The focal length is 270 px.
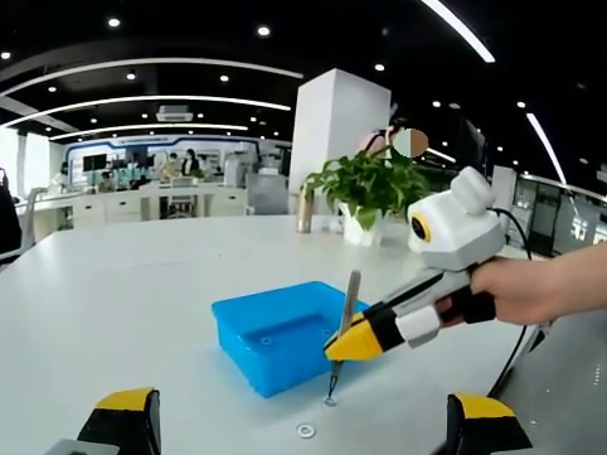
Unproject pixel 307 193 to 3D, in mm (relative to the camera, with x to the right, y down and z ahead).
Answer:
(15, -120, 928)

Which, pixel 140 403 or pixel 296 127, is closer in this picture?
pixel 140 403

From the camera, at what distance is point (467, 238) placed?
0.176 metres

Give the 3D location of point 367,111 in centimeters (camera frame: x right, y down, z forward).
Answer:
(80.2, -152.0, 314.1)

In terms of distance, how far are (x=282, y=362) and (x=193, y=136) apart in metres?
5.698

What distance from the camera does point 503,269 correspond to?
6.57 inches

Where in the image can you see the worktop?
(78, 330)

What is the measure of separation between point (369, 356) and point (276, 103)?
5228 mm

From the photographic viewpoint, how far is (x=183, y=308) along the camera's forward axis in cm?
36.1

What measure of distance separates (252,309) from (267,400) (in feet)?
0.402

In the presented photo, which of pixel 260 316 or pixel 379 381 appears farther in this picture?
pixel 260 316

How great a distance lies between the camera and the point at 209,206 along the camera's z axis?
110.04 inches

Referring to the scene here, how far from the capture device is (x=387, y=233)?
1078 millimetres

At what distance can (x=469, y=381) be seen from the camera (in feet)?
0.759

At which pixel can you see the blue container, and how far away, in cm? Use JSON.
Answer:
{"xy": [267, 366], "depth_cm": 19.9}

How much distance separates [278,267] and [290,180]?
3239 millimetres

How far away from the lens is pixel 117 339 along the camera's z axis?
0.257 meters

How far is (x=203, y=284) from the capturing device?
455 mm

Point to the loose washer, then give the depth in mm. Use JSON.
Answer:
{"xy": [304, 431], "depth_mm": 174}

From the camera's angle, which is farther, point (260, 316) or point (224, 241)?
point (224, 241)
